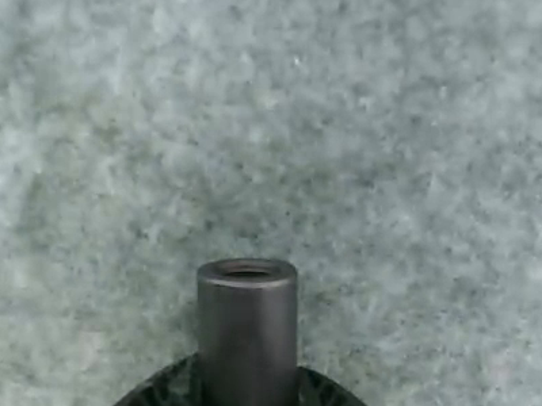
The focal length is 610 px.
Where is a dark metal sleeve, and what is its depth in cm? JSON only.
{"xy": [248, 295], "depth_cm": 10.7}
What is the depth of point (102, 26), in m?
0.122
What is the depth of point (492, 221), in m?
0.126
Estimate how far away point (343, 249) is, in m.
0.127
